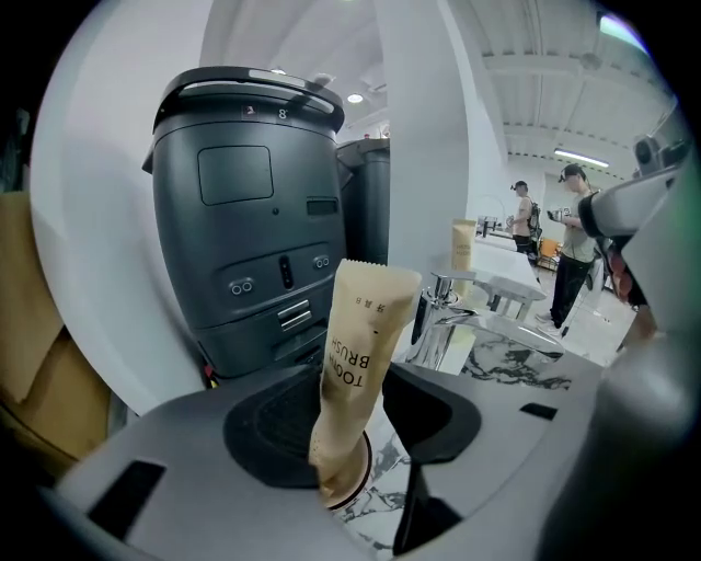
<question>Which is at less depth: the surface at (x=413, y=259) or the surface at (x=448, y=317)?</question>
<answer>surface at (x=448, y=317)</answer>
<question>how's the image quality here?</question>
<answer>it's brightly lit but a bit soft, with strong fisheye distortion and dark corners.</answer>
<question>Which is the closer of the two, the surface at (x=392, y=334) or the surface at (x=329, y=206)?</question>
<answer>surface at (x=392, y=334)</answer>
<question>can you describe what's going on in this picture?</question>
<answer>a gripper is holding a beige paper packet over a marble-patterned surface, in a bright room with white walls. there's a big dark grey machine or case behind it and a shiny tap nearby. a couple of people in caps are standing in the background on the right.</answer>
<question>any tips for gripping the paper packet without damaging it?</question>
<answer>squeeze it gently around the middle so the thin paper doesn't crumple or tear.</answer>
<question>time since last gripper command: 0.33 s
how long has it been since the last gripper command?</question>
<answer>it's been 0.33 s.</answer>
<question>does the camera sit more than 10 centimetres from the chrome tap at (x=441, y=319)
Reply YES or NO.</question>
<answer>YES.</answer>
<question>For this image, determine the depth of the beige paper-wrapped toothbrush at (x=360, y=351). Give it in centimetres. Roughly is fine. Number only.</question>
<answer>8</answer>
